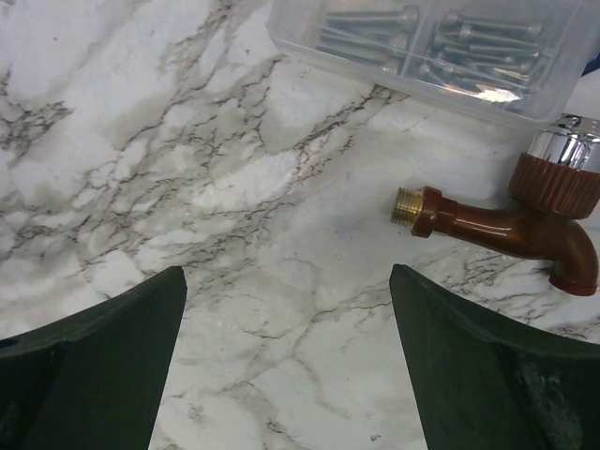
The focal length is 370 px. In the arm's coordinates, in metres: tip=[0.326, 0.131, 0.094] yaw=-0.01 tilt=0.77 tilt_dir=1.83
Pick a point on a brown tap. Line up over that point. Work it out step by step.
Brown tap: at (506, 220)
Spot straight below the gripper: (324, 242)
Offset right in the image ~ 0.096 m
Offset up in the image ~ 0.017 m
Image right, in the arm's axes = (cos(yaw), sin(yaw)) = (cos(-0.01), sin(-0.01)) = (1.000, -0.010)
Image up, in the arm's axes = (-sin(yaw), cos(yaw)) = (0.010, 1.000)
Move = offset right * image right + offset up * image up = 0.096 * (1.000, -0.010) + 0.017 * (0.010, 1.000) = (0.096, 0.016) m
Goal = tip + move = (0.326, 0.131) + (0.096, 0.016) = (0.422, 0.147) m
Distance to move = sqrt(0.096**2 + 0.016**2) = 0.097 m
Lined up to begin with (within 0.02 m)? 0.097 >= 0.02, so no
